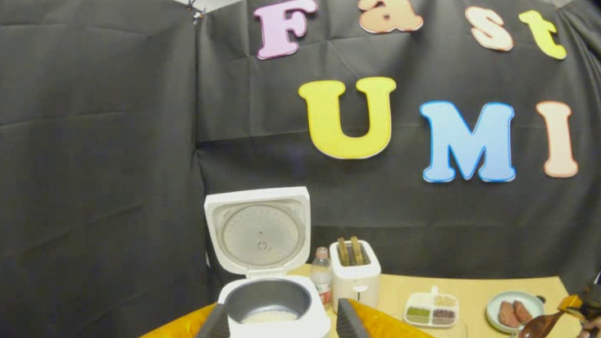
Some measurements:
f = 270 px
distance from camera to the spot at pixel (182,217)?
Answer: 108.1 centimeters.
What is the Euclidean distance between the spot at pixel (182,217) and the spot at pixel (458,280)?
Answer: 117.9 centimeters.
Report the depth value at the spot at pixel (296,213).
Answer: 63.5 centimeters.
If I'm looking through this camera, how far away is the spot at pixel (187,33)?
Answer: 113.1 centimeters.
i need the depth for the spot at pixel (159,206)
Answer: 97.2 centimeters.
